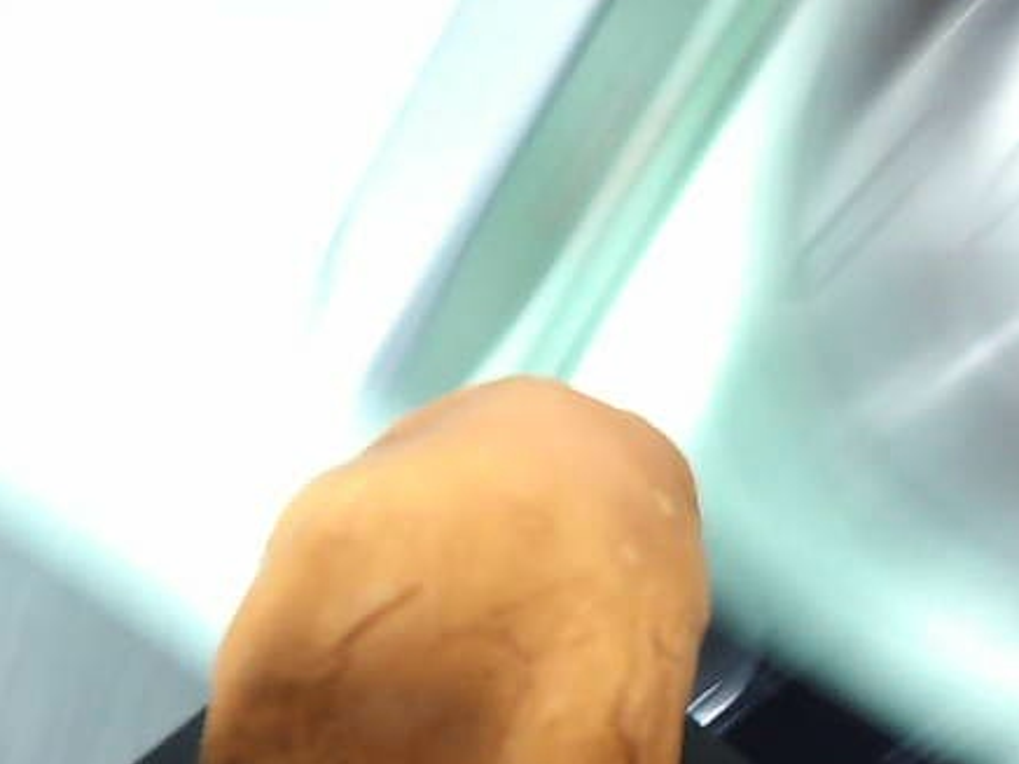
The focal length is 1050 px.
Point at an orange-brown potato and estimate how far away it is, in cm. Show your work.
Location: (459, 653)
Opposite edges: (210, 708), (680, 717)
Apparent size = sqrt((680 - 210)**2 + (717 - 708)**2) = 470 px
Real size ~ 4.1 cm
Depth = focal length * real size / apparent size = 1050 * 4.1 / 470 = 9.2 cm
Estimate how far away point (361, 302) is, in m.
0.193
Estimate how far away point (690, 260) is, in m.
0.240
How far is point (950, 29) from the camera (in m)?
0.203
